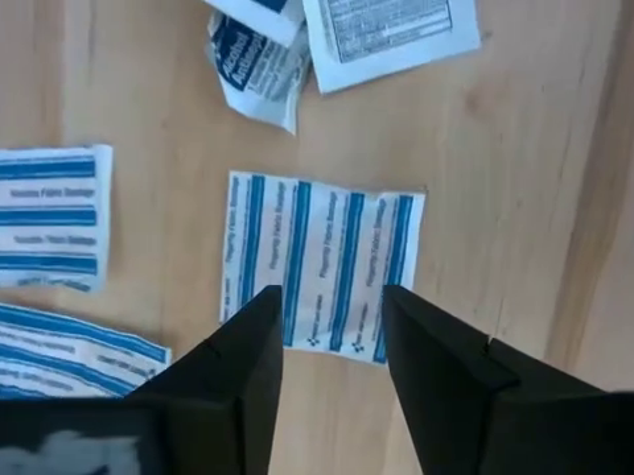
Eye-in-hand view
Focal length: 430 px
**How far must the jaws travel forward to reach the level of the blue-striped bandage packet at pixel (320, 238)? Answer in centimetres.**
4.1 cm

**Distance the end effector must still advance to draw level with the white blue-striped packet at pixel (46, 355)? Answer in centimetres.**
4.9 cm

**Which is nearer the gripper, the small silvery packet at pixel (260, 67) or the blue-striped strip at pixel (358, 198)?**
The blue-striped strip

